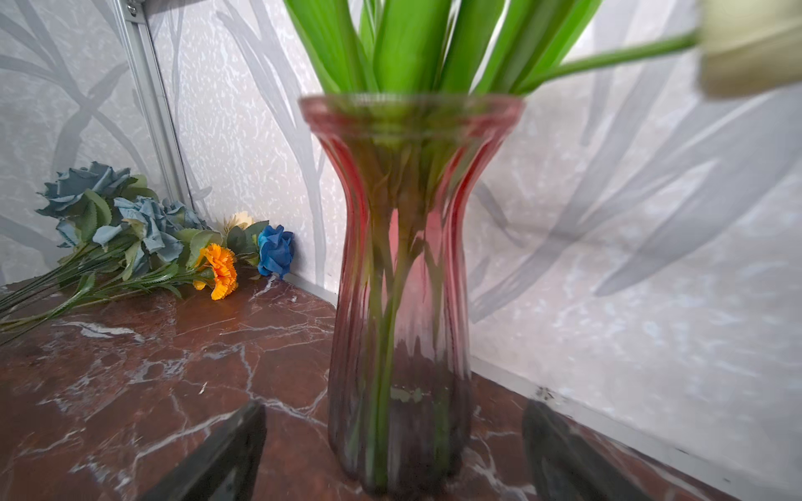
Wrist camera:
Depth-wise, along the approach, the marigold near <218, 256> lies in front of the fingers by 27 cm.
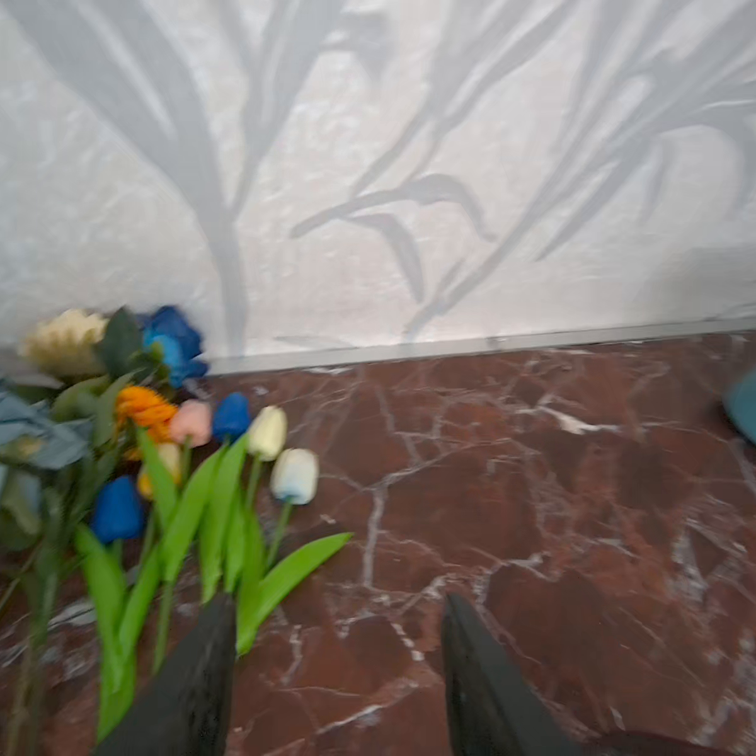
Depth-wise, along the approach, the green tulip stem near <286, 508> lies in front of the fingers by 21 cm.
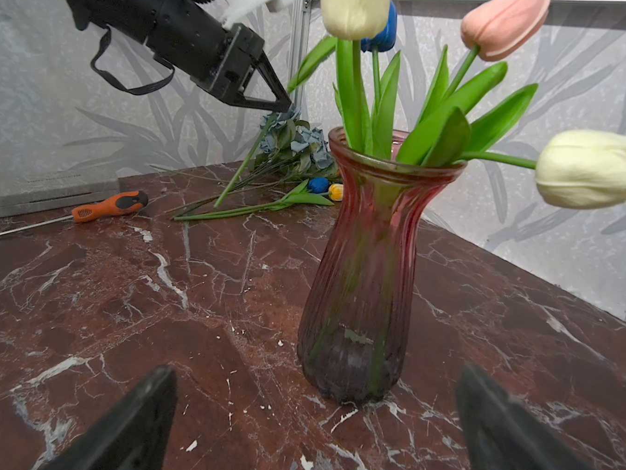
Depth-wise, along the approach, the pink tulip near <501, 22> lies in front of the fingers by 14 cm.
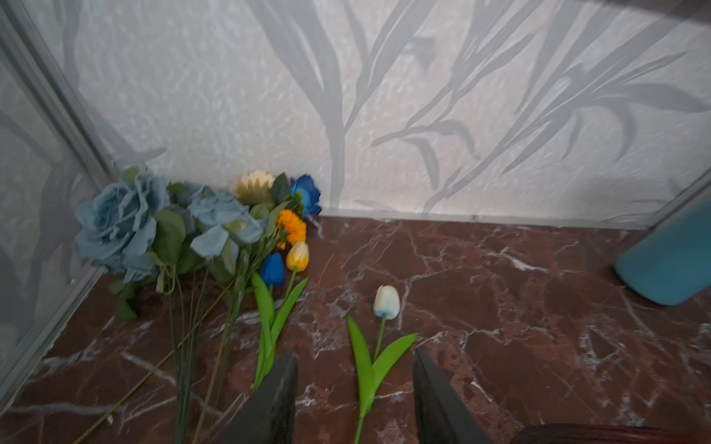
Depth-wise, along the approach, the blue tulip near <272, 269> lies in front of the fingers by 23 cm.
